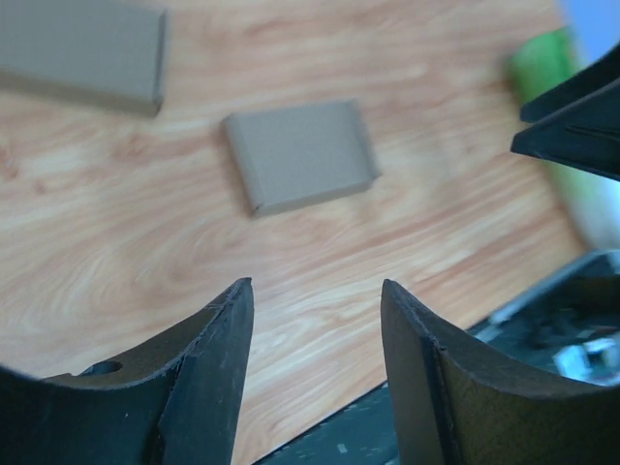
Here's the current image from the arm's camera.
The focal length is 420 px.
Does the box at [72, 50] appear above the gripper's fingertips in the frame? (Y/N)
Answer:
Y
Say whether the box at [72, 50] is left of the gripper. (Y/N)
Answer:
Y
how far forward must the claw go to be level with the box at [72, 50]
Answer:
About 8.5in
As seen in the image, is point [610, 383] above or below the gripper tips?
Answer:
Below
